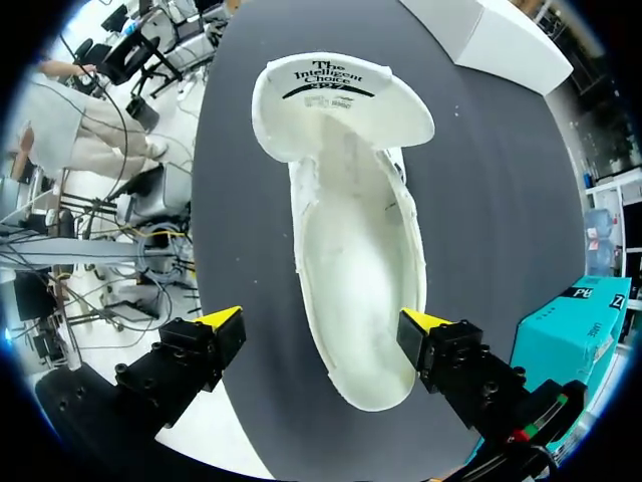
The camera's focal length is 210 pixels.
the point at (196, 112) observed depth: 1.088 m.
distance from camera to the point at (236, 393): 0.207 m.
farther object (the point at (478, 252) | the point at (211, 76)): The point at (211, 76).
